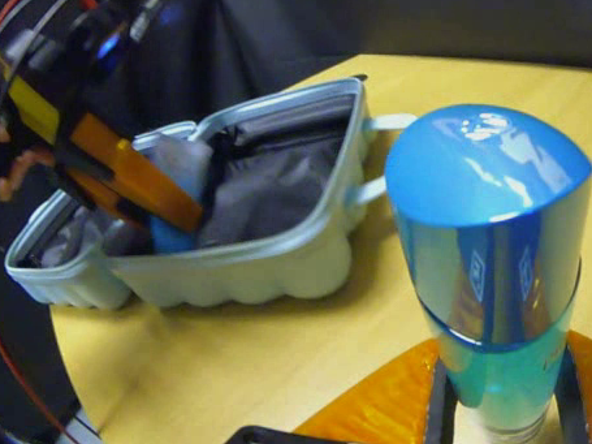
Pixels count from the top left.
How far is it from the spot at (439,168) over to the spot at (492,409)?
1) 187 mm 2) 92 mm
2
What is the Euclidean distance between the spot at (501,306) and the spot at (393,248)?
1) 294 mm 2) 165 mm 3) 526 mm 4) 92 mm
1
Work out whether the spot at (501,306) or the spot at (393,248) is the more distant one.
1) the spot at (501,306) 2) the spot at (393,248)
2
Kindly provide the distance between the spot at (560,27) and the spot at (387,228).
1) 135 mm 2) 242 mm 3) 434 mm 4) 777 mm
3
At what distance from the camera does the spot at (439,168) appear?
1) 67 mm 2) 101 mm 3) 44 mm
1
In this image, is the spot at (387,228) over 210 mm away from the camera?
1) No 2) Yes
2
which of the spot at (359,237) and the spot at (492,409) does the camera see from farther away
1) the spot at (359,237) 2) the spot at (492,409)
1
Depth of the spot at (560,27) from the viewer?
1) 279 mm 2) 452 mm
2
